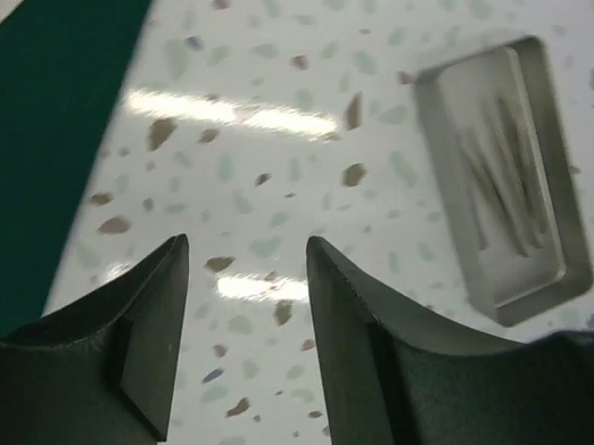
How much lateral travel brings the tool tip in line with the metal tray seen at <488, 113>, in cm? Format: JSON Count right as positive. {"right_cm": 18.1}
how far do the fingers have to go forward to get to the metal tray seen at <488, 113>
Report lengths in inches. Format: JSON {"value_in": 7.1}
